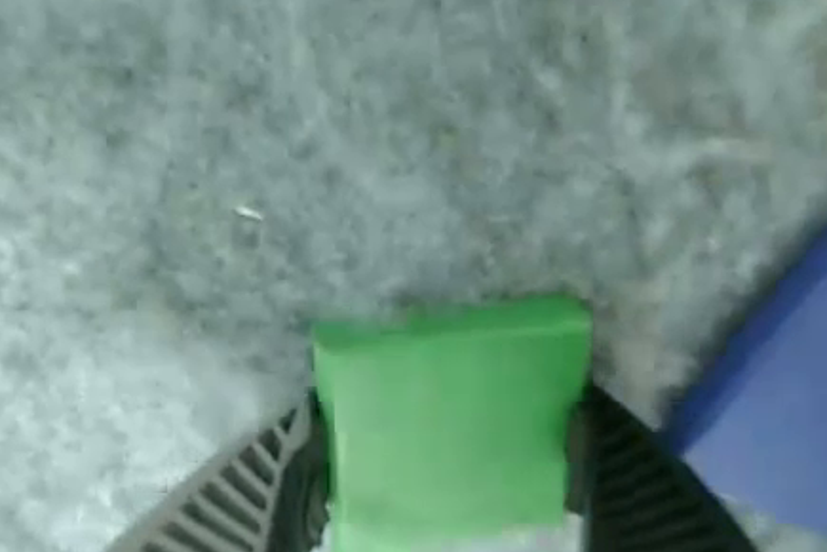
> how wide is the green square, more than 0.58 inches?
Yes
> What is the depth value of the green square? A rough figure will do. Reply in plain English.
The green square sits 5 inches from the camera.
